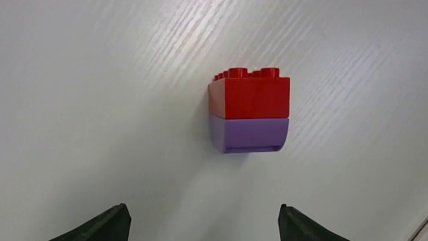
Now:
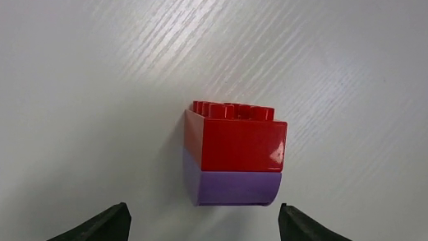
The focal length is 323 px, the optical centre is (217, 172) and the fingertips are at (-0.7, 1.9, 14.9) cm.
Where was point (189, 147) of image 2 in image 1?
[213, 111]
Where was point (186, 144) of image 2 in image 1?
[211, 110]
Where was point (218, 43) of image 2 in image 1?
[232, 26]
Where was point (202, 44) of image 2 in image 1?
[219, 28]
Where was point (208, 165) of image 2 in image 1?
[230, 114]
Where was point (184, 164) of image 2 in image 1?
[210, 126]
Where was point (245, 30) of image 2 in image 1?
[253, 13]
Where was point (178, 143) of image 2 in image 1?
[204, 113]
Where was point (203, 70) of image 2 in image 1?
[221, 50]
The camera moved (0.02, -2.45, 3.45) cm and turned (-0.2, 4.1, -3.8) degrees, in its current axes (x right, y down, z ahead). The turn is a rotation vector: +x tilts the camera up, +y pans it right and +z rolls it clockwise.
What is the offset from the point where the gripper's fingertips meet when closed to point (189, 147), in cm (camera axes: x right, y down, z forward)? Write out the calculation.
Same point in image 1: (213, 111)
Lens distortion: small
Without the rotation = (213, 111) rotated by (0.2, -4.1, 3.8) degrees = (194, 109)
Disparity in y = 109 - 147 = -38 px
Pixels from centre = 109 - 172 = -63 px
Depth = (focal length * move down - pixels from centre * move ahead) / disparity = (323 * (-2.45) - (-63) * 3.45) / (-38) = (-791.35 - (-217.35)) / (-38) = -574 / (-38) = 15.1 cm
Right of the camera = (x - centre x) * depth / focal length = (189 - 217) * 15.1 / 323 = -1.3 cm
Down from the camera = (y - centre y) * depth / focal length = (147 - 172) * 15.1 / 323 = -1.2 cm
Offset = (right, down, depth) - fingertips = (-1.3, -1.2, 15.1) - (-0.7, 1.9, 14.9) = (-0.6, -3.1, 0.2) cm
Between the fingers? no
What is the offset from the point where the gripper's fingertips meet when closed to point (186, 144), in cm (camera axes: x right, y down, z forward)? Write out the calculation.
Same point in image 1: (211, 110)
Lens distortion: small
Without the rotation = (211, 110) rotated by (0.2, -4.1, 3.8) degrees = (192, 108)
Disparity in y = 108 - 144 = -36 px
Pixels from centre = 108 - 172 = -64 px
Depth = (focal length * move down - pixels from centre * move ahead) / disparity = (323 * (-2.45) - (-64) * 3.45) / (-36) = (-791.35 - (-220.8)) / (-36) = -570.55 / (-36) = 15.8 cm
Right of the camera = (x - centre x) * depth / focal length = (186 - 217) * 15.8 / 323 = -1.5 cm
Down from the camera = (y - centre y) * depth / focal length = (144 - 172) * 15.8 / 323 = -1.4 cm
Offset = (right, down, depth) - fingertips = (-1.5, -1.4, 15.8) - (-0.7, 1.9, 14.9) = (-0.8, -3.3, 0.9) cm
Between the fingers? no
